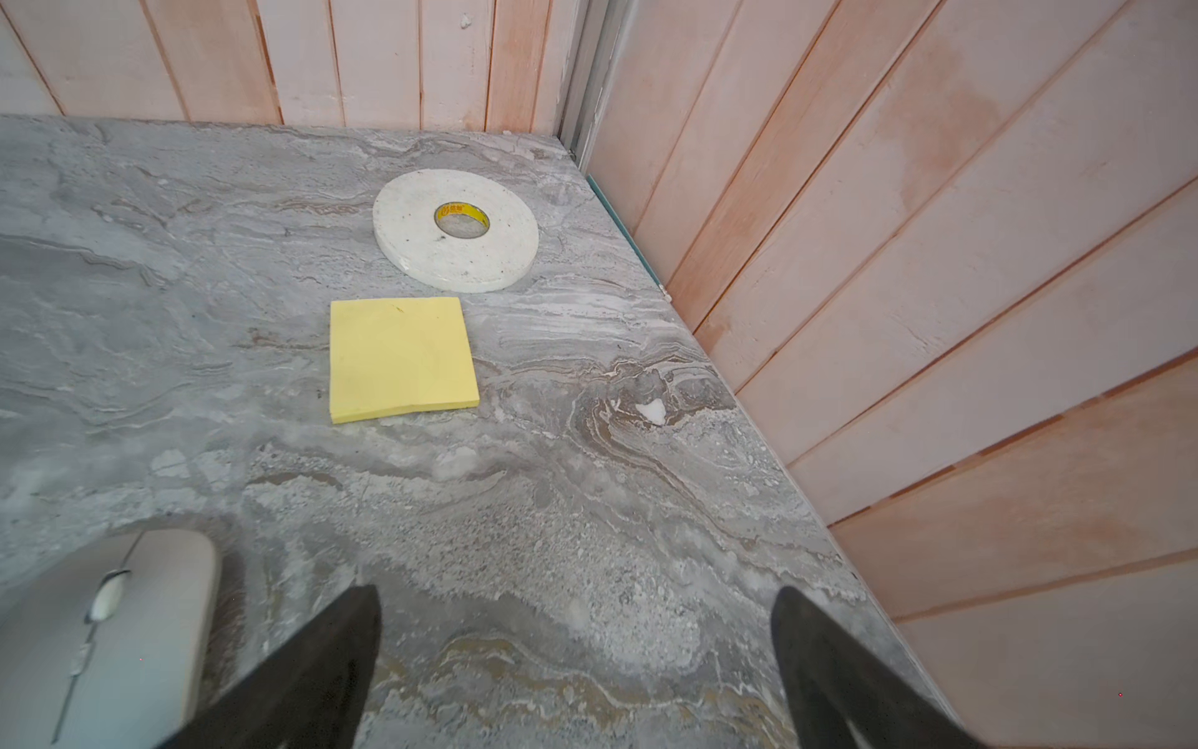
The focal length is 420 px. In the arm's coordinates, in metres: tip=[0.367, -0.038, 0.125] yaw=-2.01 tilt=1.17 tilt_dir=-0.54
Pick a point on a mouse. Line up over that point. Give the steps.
Mouse: at (106, 628)
Going straight down, the gripper lands at: (513, 673)
Error right in the image ≈ -0.152 m
Error up in the image ≈ 0.006 m
Image right, in the arm's axes = (cos(yaw), sin(yaw)) = (cos(-2.01), sin(-2.01)) = (-0.425, -0.905)
Image up, in the arm's axes = (-sin(yaw), cos(yaw)) = (0.905, -0.425)
Move = error right × image right + error up × image up = -0.152 × (-0.425, -0.905) + 0.006 × (0.905, -0.425) = (0.070, 0.135) m
New position = tip + move = (0.367, -0.038) + (0.070, 0.135) = (0.437, 0.097) m
Length of the move = √(0.070² + 0.135²) = 0.152 m
Lined up before the move (within 0.02 m)? 0.152 ≥ 0.02, so no
